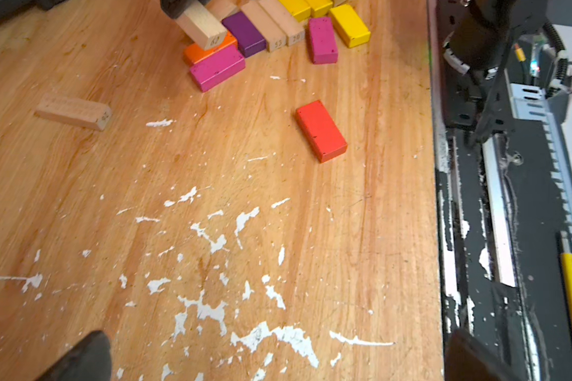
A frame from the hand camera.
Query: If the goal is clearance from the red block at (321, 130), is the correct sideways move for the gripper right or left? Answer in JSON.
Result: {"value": "left"}
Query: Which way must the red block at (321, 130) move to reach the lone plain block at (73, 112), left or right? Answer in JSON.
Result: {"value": "left"}
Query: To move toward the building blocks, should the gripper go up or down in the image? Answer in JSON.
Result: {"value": "up"}
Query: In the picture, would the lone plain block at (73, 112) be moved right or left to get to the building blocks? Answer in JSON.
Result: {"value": "right"}
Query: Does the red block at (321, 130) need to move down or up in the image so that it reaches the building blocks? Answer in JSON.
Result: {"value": "up"}
